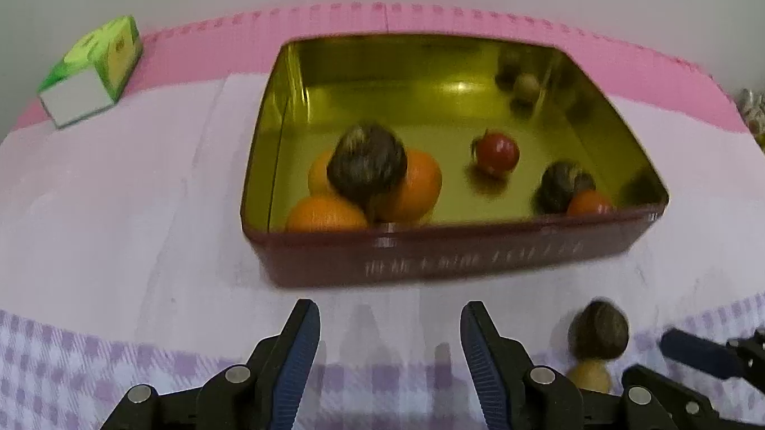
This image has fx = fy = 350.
Pushing it away from the image centre, which direction does the green-and-white box at (116,48) go: right or left?
1. right 2. left
Answer:
2.
After a horizontal flip (left swapped with right), which half of the image would the dark fruit at (600,330) be in, right or left?
1. right 2. left
Answer:
2.
Would the green-and-white box at (116,48) be on the right or left hand side of a person looking over the camera's shoulder?
1. left 2. right
Answer:
1.
